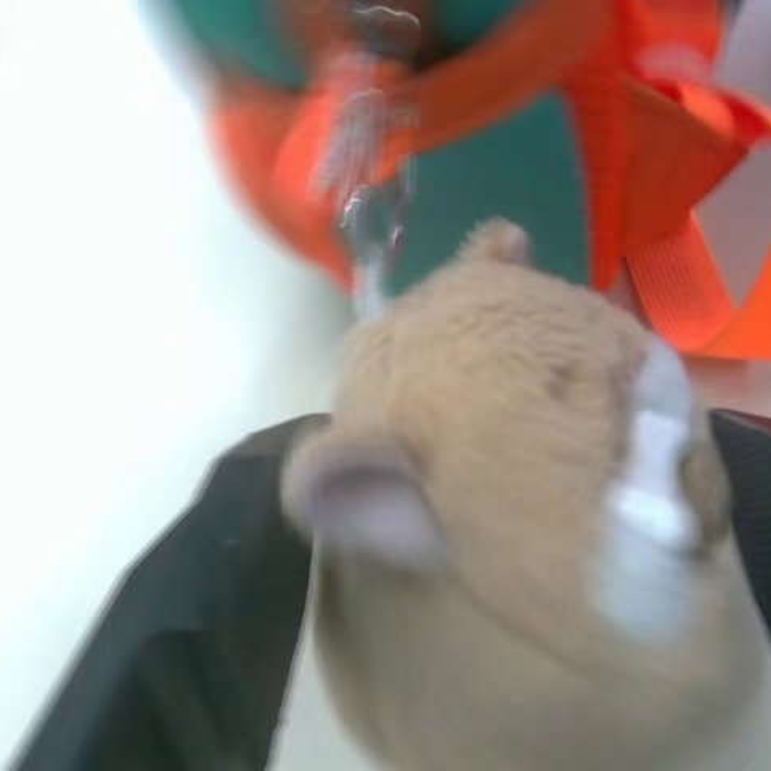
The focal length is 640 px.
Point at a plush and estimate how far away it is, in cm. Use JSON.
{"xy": [508, 493], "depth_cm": 6.8}
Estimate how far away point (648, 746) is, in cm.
6.7
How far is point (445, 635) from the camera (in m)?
0.069
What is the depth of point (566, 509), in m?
0.068
